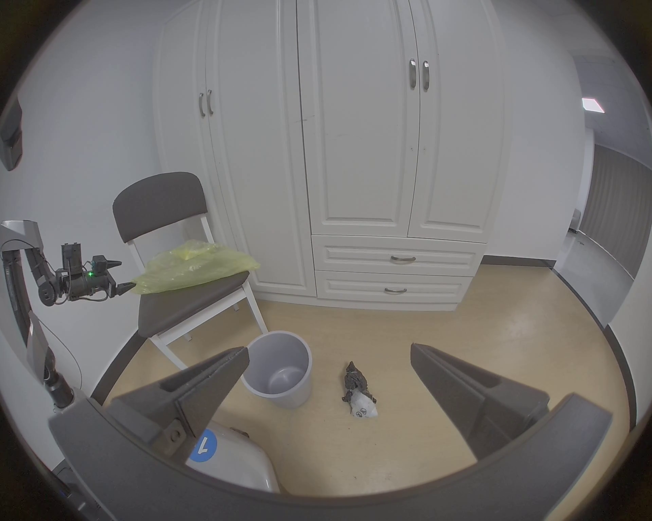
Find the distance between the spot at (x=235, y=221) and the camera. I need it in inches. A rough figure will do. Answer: 30 inches
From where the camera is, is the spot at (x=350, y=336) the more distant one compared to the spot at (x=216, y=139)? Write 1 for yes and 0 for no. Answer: 1
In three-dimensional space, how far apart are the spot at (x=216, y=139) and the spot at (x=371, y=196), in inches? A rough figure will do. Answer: 27 inches
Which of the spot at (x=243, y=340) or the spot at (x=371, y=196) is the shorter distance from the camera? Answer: the spot at (x=371, y=196)
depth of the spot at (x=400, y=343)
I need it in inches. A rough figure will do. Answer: 29 inches
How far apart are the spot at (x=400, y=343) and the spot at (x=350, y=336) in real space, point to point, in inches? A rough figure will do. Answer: 9 inches
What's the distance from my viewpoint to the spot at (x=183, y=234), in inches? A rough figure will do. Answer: 34 inches
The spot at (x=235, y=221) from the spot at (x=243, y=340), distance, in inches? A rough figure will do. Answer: 23 inches
